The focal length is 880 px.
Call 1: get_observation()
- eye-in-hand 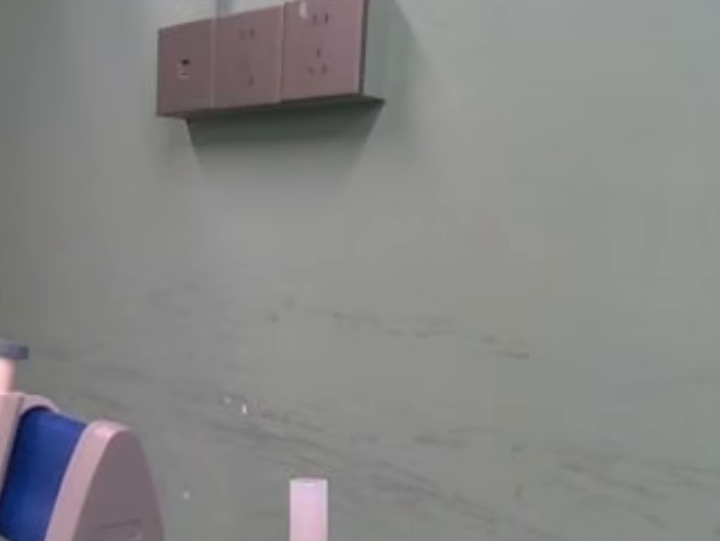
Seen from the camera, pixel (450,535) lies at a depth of 71.4 centimeters.
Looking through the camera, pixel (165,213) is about 93.9 centimeters away.
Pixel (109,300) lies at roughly 99.9 centimeters from the camera.
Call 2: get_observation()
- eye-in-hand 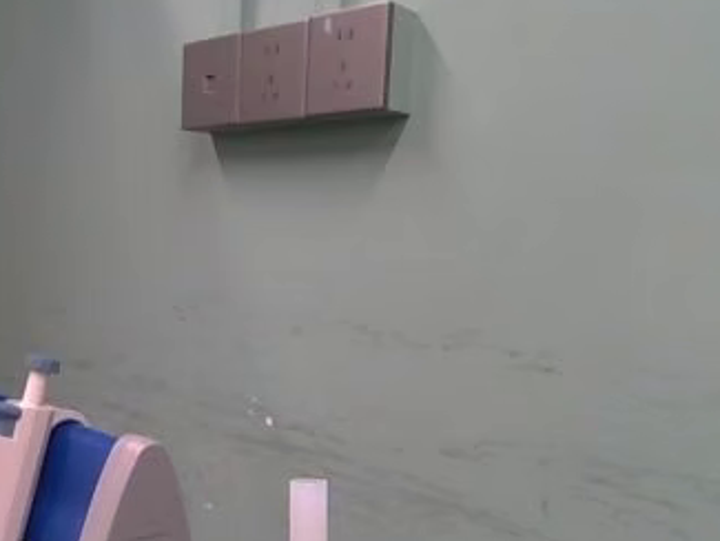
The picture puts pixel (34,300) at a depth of 115.1 centimeters.
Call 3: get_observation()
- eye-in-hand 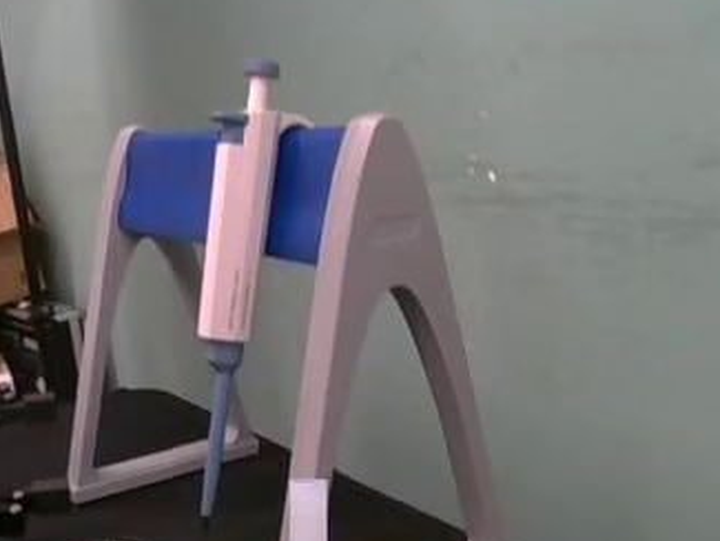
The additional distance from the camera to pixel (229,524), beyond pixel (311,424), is 18.2 centimeters.
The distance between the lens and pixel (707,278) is 71.5 centimeters.
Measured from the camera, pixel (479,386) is 92.7 centimeters away.
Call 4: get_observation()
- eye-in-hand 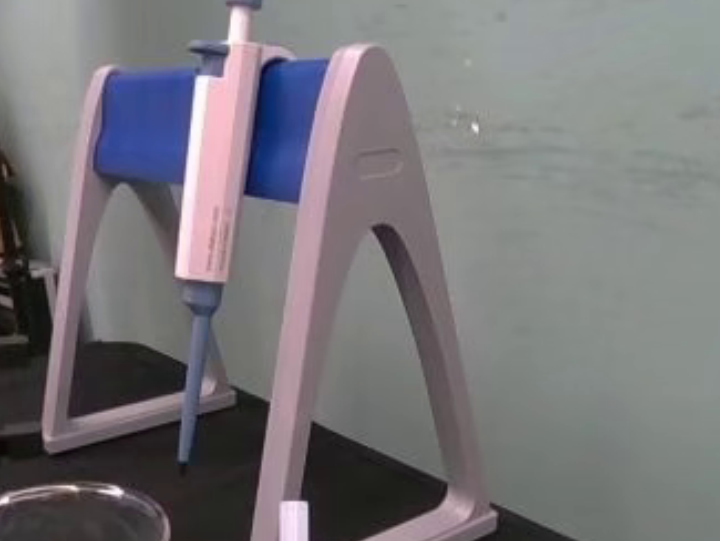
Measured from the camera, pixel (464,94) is 86.0 centimeters away.
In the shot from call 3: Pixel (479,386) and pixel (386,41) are 37.4 centimeters apart.
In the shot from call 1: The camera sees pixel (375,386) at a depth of 76.4 centimeters.
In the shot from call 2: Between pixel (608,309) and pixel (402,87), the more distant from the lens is pixel (402,87).
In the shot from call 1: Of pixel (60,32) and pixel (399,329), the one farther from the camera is pixel (60,32).
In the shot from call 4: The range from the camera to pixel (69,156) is 161.5 centimeters.
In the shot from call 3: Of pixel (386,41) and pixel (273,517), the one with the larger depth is pixel (386,41).
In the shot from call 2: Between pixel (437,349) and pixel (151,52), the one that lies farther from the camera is pixel (151,52).
